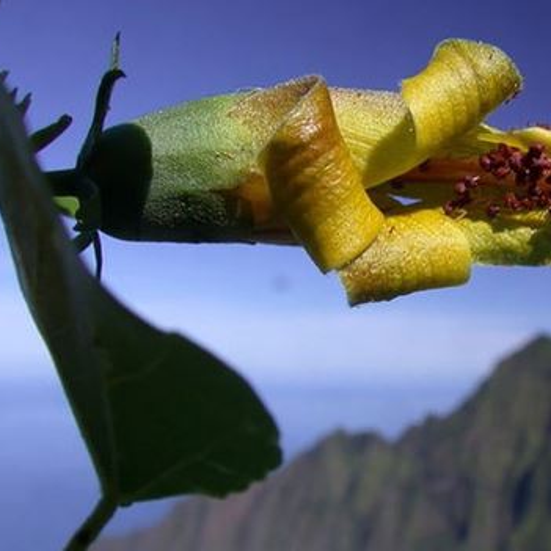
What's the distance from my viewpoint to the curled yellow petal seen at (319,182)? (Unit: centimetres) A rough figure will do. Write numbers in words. Thirteen centimetres
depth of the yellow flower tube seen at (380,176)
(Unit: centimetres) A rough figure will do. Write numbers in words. Fourteen centimetres
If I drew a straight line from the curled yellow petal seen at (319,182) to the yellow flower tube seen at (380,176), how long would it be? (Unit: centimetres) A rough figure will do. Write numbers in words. One centimetre
